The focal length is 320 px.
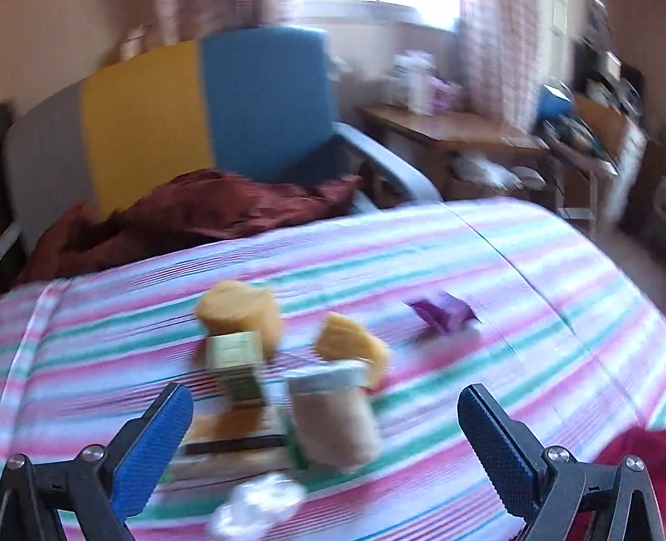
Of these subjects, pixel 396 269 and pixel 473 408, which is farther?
pixel 396 269

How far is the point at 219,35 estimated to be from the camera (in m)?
0.70

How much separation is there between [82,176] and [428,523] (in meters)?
1.09

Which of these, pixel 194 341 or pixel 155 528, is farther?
pixel 194 341

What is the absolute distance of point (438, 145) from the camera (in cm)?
77.8

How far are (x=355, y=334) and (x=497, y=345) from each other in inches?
6.55

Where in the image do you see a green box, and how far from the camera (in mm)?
[237,364], 197 mm

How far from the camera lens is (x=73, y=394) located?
23.1cm

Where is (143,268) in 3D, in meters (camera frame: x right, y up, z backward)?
(-0.264, 0.006, -0.393)

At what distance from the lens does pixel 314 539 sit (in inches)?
6.21

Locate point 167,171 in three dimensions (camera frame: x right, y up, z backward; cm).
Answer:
(-46.8, 29.1, -79.7)

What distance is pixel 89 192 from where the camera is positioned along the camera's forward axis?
0.74m

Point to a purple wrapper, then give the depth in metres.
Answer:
(443, 315), 0.286 metres

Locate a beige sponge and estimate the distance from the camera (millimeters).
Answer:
[334, 421], 186 millimeters

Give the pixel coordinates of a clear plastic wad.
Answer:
(255, 504)

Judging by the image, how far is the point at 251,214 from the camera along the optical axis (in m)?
0.53

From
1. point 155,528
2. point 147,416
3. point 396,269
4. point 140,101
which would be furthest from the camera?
point 140,101

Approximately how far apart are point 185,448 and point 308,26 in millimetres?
1263

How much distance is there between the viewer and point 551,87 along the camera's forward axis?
1261mm

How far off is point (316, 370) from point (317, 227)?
0.945 feet

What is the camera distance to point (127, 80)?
0.66m
